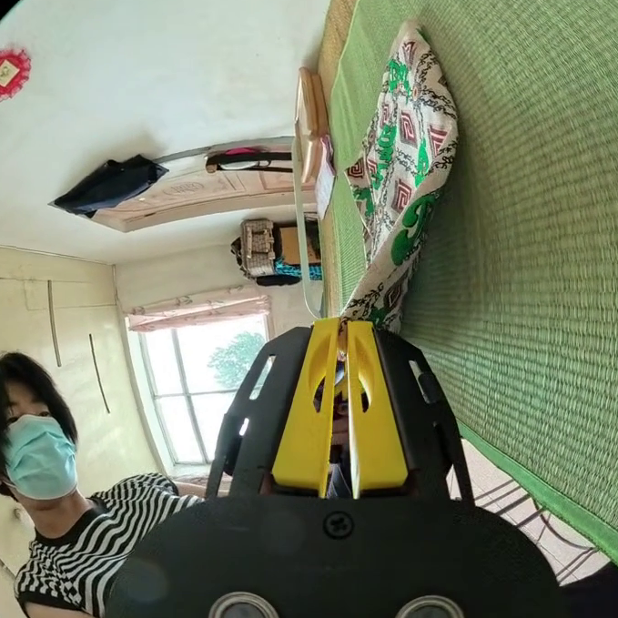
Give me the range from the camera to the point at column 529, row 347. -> Looks like 5.0 in.
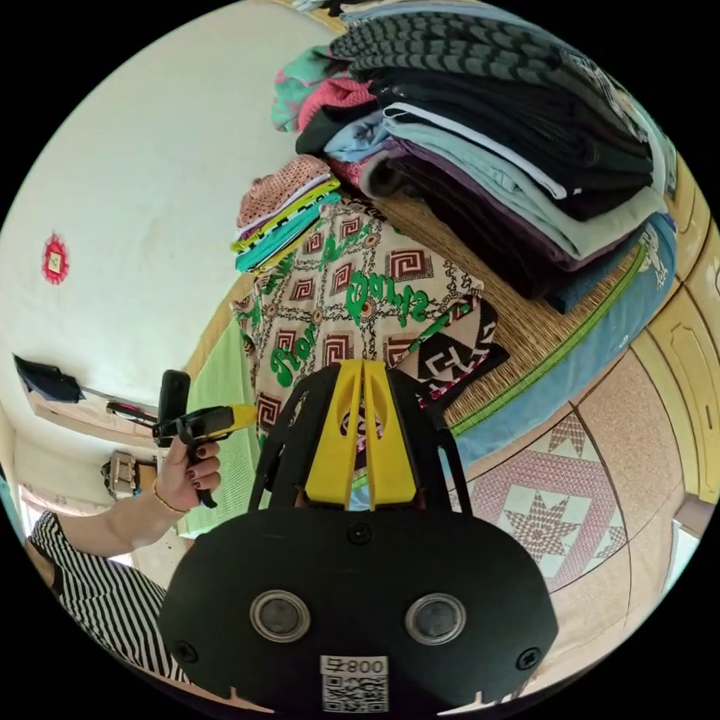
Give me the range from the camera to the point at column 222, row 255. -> Looks like 31.3 in.
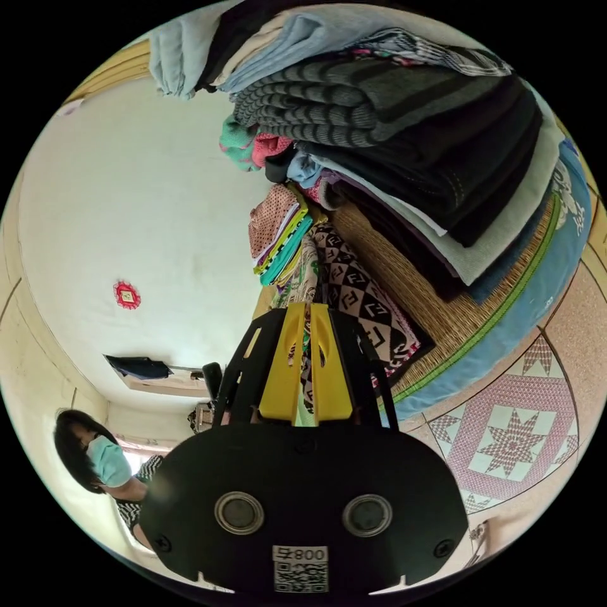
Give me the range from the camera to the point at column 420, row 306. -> Looks like 9.8 in.
